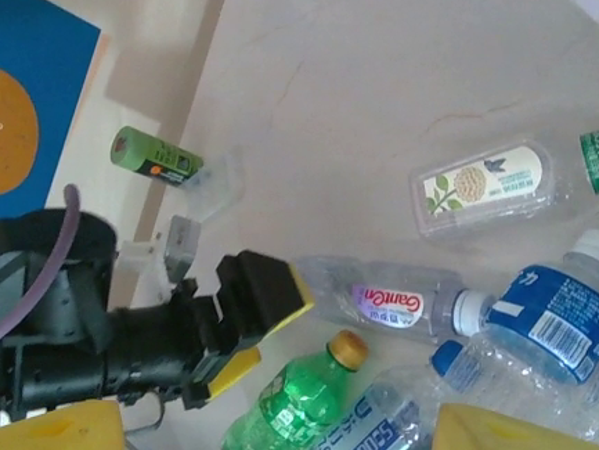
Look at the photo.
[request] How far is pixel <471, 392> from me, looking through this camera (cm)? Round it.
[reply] Pixel <471, 392> sits about 35 cm away.
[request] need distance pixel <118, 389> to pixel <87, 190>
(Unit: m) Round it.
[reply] About 0.47 m, straight-line.
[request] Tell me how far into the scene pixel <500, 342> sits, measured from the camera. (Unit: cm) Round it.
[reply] Maybe 33 cm.
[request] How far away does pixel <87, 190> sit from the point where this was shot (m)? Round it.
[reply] Maybe 0.75 m.
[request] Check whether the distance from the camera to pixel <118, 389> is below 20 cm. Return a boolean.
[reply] False
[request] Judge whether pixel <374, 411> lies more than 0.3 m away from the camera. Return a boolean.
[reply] True
